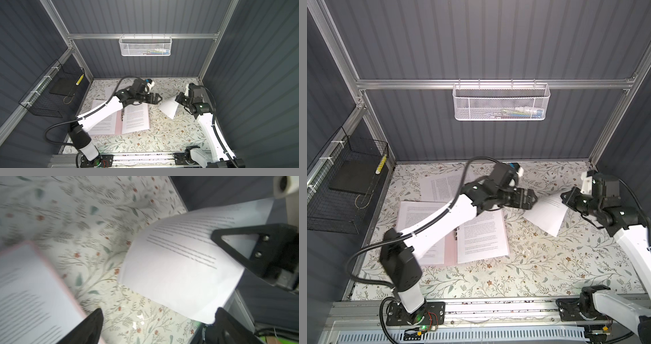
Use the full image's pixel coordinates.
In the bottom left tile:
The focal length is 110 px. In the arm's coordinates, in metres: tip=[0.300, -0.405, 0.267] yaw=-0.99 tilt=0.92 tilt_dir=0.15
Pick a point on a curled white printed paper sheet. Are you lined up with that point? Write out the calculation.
Curled white printed paper sheet: at (171, 274)
Going straight down, the gripper lands at: (111, 300)
Gap right in the picture ≈ 0.069 m
Gap up in the picture ≈ 0.045 m
Picture right, in the arm's axes = (cos(yaw), sin(yaw)) = (cos(-0.99), sin(-0.99)) = (0.549, -0.836)
Picture up, in the arm's axes = (-sin(yaw), cos(yaw)) = (0.836, 0.549)
Move = gap right × picture right + gap up × picture up = 0.069 × (0.549, -0.836) + 0.045 × (0.836, 0.549) = (0.076, -0.033) m
New position = tip + move = (0.300, -0.405) + (0.076, -0.033) = (0.376, -0.438) m
Length of the move = √(0.076² + (-0.033)²) = 0.083 m
Lined up (within 0.02 m)? 0.083 ≥ 0.02, so no
